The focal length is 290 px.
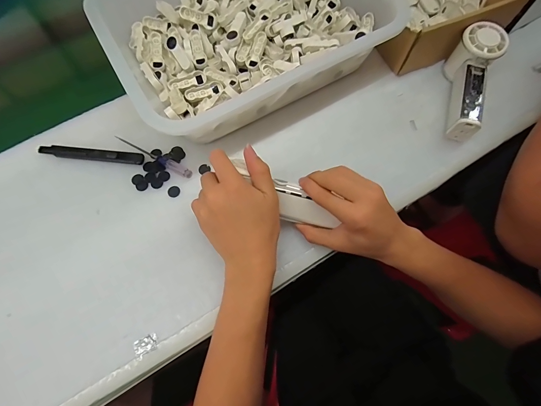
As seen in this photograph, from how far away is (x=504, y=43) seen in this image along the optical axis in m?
0.373

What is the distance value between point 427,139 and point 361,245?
0.205 meters

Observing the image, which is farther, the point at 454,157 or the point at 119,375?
the point at 454,157

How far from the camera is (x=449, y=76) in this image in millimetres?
423

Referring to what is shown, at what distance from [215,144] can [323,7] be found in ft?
0.857

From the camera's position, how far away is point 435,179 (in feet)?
1.222

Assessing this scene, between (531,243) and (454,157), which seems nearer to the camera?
(531,243)

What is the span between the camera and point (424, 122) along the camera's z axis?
40.1 centimetres

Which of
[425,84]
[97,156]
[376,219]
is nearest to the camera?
[376,219]

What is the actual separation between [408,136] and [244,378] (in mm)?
360

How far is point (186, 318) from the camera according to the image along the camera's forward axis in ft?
1.008

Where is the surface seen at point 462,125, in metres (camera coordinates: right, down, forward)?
(0.239, -0.096, 0.358)

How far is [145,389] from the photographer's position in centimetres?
80.9

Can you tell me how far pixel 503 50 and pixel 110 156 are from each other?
0.522 meters

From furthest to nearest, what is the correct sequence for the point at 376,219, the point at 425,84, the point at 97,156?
1. the point at 425,84
2. the point at 97,156
3. the point at 376,219

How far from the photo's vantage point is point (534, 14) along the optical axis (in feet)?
1.454

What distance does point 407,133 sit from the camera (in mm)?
399

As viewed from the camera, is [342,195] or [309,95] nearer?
[342,195]

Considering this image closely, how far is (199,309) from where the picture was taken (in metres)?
0.311

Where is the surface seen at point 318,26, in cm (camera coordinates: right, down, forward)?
(6.8, -25.0, 41.7)

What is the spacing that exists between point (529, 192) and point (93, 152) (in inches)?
19.45

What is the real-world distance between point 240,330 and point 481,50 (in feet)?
1.468

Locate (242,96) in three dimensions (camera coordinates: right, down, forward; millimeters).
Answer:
(-34, -127, 352)
